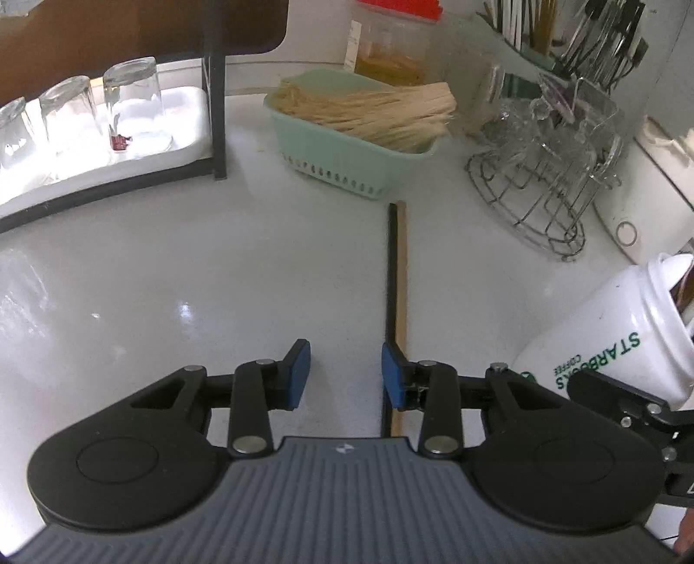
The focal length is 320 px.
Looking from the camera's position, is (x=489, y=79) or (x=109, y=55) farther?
(x=489, y=79)

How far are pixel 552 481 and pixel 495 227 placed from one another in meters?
0.28

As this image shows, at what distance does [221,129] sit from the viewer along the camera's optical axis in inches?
8.60

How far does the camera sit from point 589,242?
1.057 ft

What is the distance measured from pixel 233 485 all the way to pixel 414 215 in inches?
9.97

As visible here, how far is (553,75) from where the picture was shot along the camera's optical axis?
1.043 feet

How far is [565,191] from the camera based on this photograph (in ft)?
1.17

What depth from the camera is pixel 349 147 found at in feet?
0.70

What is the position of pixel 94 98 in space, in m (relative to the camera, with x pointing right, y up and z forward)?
(-0.219, 0.152, 0.188)

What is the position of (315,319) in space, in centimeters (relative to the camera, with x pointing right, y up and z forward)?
(-1.9, -2.8, 19.4)

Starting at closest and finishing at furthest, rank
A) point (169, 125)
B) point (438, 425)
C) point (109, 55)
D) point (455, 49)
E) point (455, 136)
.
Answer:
point (438, 425), point (109, 55), point (169, 125), point (455, 49), point (455, 136)

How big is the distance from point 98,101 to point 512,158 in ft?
1.31

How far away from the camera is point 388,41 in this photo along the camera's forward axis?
270 mm

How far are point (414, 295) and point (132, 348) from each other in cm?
18.4

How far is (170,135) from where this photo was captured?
26.0cm

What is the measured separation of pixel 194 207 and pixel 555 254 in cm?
34.0

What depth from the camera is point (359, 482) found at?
0.05 m

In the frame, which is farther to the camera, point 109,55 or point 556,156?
point 556,156

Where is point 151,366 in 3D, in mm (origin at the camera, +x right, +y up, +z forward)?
(-109, -52, 153)

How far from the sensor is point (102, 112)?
19.8cm

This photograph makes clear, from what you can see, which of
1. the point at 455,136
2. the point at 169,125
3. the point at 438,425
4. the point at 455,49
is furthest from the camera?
the point at 455,136

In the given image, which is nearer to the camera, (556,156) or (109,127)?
(109,127)

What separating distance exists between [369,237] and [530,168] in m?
0.28
